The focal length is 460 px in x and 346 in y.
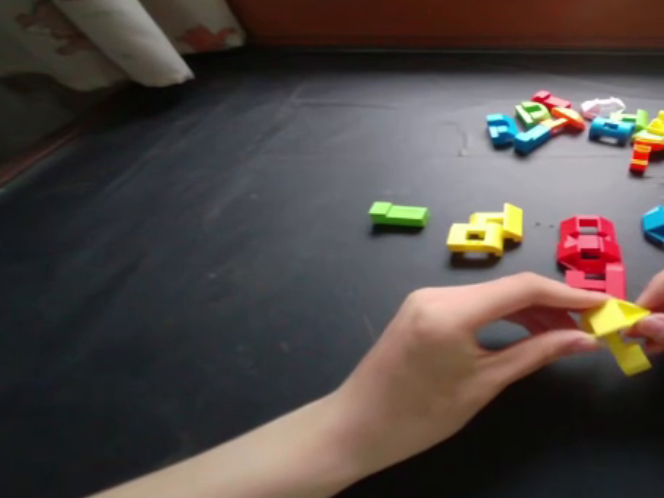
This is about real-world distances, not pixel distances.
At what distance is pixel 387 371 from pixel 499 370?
0.046 meters

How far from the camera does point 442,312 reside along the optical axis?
0.651 ft

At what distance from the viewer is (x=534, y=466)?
22.4 cm

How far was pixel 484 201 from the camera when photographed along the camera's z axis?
338 millimetres

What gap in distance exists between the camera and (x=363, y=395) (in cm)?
21.7

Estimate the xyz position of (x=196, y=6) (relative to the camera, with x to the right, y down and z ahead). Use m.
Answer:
(-0.150, -0.343, 0.528)

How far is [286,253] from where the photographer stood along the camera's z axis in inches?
14.27

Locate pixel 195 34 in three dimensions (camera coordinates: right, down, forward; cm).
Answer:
(-15.6, -31.9, 56.5)

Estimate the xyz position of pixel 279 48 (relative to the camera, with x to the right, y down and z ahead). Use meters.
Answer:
(-0.076, -0.327, 0.592)

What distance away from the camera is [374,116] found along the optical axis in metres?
0.447

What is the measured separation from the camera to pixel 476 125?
1.295 feet

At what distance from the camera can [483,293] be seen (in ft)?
0.651

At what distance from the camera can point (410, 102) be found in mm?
446
